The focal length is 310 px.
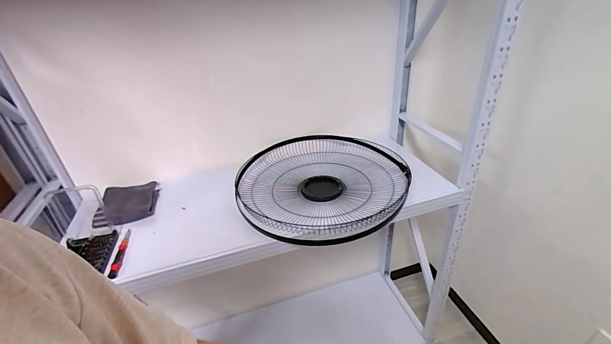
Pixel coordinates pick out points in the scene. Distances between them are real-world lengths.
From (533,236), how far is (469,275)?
0.338m

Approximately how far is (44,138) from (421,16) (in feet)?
4.017

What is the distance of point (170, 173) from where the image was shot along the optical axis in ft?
3.369

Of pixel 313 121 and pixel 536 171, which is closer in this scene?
pixel 536 171

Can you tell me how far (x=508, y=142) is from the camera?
1143 millimetres

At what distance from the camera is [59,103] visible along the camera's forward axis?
0.867 metres

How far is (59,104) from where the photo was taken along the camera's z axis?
34.14 inches

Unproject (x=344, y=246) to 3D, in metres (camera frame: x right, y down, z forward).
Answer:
(0.201, 0.381, 1.573)

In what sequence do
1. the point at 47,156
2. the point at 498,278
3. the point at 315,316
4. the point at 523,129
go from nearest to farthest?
the point at 47,156 < the point at 523,129 < the point at 498,278 < the point at 315,316

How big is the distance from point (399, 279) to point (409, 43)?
4.172 feet

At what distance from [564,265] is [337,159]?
94.8cm

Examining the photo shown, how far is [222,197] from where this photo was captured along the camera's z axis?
106.0cm

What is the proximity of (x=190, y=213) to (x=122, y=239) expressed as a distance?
0.863 feet

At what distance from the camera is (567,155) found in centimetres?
106.4

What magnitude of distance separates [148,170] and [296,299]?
3.182 ft

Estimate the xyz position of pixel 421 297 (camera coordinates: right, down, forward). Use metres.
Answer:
(0.613, 0.665, 1.621)

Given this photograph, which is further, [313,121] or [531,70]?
[313,121]

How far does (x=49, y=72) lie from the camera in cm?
82.8

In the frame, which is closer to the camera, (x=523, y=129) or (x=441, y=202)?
(x=441, y=202)

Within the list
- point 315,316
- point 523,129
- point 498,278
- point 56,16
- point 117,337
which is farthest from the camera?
point 315,316

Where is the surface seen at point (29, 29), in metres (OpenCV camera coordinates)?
(-0.699, -0.359, 0.775)

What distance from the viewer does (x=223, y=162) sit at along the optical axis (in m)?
1.022

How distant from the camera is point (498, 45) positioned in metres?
0.705
